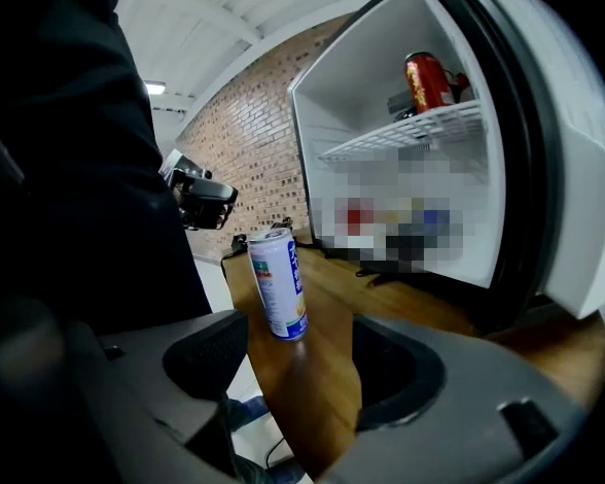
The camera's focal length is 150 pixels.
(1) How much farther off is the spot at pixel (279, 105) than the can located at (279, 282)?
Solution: About 96.6 cm
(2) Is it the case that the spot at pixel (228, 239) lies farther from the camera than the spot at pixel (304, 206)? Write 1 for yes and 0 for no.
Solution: 1
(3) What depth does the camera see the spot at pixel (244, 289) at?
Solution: About 34.6 cm
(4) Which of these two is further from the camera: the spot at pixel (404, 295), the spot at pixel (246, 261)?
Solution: The spot at pixel (246, 261)
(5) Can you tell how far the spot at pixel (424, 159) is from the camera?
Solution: About 30.2 cm
